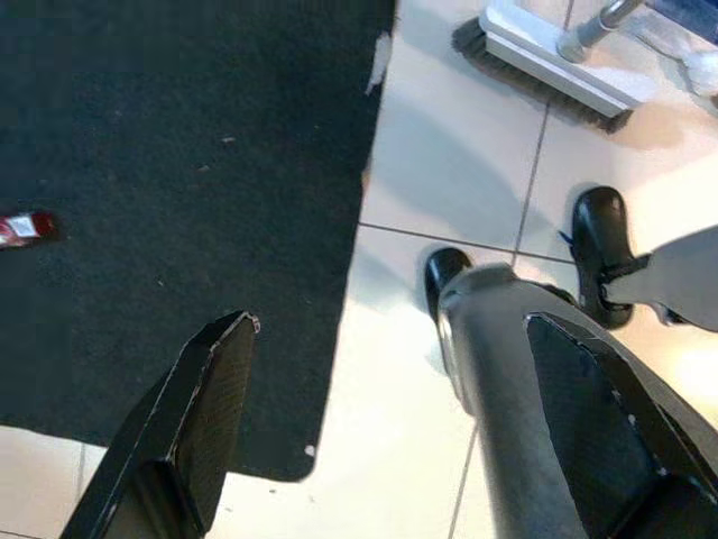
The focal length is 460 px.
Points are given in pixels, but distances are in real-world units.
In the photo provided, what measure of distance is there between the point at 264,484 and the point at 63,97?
0.62 metres

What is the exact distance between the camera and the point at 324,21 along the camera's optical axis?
1.943 ft

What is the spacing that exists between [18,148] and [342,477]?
65.5 centimetres

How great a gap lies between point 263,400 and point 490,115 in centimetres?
50.0

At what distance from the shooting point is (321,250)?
0.62 m

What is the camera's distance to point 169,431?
0.223ft

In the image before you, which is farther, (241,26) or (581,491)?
(241,26)

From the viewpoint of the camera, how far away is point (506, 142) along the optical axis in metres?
0.60

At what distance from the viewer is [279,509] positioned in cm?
65.7

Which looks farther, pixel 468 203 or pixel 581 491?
pixel 468 203

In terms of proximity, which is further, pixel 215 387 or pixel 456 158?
pixel 456 158

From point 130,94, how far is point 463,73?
0.45 m

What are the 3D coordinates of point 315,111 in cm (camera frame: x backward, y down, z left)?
(-60.1, -20.3, 5.8)

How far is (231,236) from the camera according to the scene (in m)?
0.62

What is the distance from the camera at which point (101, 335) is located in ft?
2.11

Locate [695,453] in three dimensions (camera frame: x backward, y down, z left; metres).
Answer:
(-0.067, 0.028, -0.051)

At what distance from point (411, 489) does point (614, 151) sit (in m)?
0.55

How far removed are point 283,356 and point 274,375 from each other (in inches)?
1.21

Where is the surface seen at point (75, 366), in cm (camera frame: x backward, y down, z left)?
(-64.9, 14.8, 41.1)

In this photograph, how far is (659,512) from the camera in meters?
0.07

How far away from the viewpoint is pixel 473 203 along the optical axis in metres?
0.61
